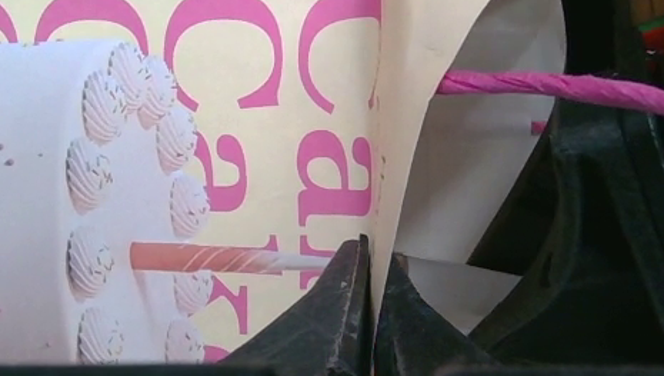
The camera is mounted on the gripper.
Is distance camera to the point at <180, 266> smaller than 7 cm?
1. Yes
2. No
2

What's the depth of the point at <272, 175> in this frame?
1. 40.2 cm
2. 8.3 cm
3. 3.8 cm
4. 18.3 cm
4

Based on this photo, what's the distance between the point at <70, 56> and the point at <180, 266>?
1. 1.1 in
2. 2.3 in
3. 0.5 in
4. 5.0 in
2

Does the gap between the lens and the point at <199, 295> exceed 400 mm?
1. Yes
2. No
2

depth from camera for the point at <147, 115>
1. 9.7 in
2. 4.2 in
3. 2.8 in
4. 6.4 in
4

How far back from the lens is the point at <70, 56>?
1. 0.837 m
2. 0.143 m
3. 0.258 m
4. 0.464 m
2

